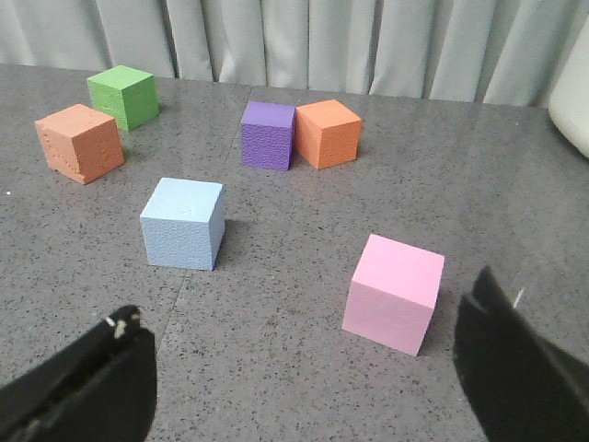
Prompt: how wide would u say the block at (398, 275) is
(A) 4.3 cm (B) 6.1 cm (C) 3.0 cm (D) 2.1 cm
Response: (B)

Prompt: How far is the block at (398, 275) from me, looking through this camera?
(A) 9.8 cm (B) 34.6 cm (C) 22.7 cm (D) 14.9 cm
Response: (B)

